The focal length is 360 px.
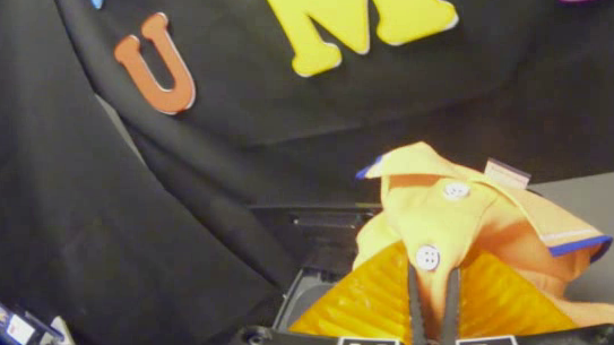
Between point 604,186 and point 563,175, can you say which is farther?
point 563,175

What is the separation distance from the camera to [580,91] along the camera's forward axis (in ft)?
1.71

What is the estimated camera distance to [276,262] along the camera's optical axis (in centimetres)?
147.0

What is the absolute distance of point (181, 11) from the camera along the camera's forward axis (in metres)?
0.80

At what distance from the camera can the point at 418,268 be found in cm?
12.8

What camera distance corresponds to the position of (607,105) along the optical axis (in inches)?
20.11

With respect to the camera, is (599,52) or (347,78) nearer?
(599,52)

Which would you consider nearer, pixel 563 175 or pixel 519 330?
pixel 519 330

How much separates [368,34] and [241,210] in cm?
91.4

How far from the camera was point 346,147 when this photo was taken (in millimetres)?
858

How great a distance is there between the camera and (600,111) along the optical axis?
526 millimetres

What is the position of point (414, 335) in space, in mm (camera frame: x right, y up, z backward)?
(24, -54, -90)

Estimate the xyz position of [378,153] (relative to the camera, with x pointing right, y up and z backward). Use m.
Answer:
(0.164, 0.051, -0.830)

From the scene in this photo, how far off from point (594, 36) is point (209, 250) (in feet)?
4.72

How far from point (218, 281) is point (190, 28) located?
3.524 feet

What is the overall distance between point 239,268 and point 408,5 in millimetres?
1277

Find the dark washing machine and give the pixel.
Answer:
(309,231)

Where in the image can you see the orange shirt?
(464,224)

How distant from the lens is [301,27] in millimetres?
679
